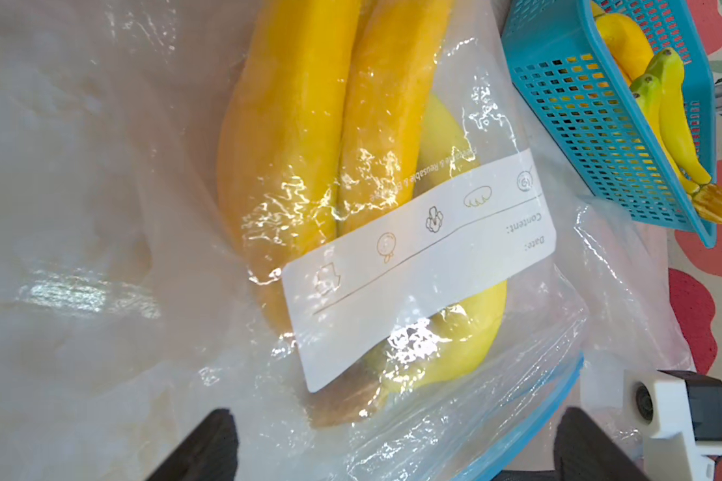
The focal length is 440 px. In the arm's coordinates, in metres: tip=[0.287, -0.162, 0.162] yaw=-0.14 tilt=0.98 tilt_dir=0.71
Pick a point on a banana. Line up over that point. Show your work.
Banana: pixel (284, 114)
Where the gripper would land: (173, 353)
Gap right in the image ~ -0.002 m
Gap up in the image ~ 0.083 m
Image right, in the arm's axes = (cos(yaw), sin(yaw)) = (cos(-0.14), sin(-0.14)) = (0.990, -0.140)
Image up, in the arm's axes = (-sin(yaw), cos(yaw)) = (0.140, 0.990)
Move = gap right * image right + gap up * image up = -0.002 * (0.990, -0.140) + 0.083 * (0.140, 0.990) = (0.010, 0.082) m
Goal = tip + move = (0.287, -0.162) + (0.010, 0.082) = (0.297, -0.080) m
Distance to move = sqrt(0.010**2 + 0.082**2) = 0.083 m
Lined up before moving (within 0.02 m)? 0.083 >= 0.02, so no
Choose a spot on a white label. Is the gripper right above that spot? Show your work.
White label: pixel (475, 230)
Where the gripper would land: (173, 353)
Gap right in the image ~ 0.085 m
Gap up in the image ~ 0.049 m
Image right, in the arm's axes = (cos(yaw), sin(yaw)) = (cos(-0.14), sin(-0.14)) = (0.990, -0.140)
Image up, in the arm's axes = (-sin(yaw), cos(yaw)) = (0.140, 0.990)
Move = gap right * image right + gap up * image up = 0.085 * (0.990, -0.140) + 0.049 * (0.140, 0.990) = (0.091, 0.037) m
Goal = tip + move = (0.287, -0.162) + (0.091, 0.037) = (0.378, -0.125) m
Distance to move = sqrt(0.091**2 + 0.037**2) = 0.098 m
Lined up (within 0.02 m)? 0.098 >= 0.02, so no
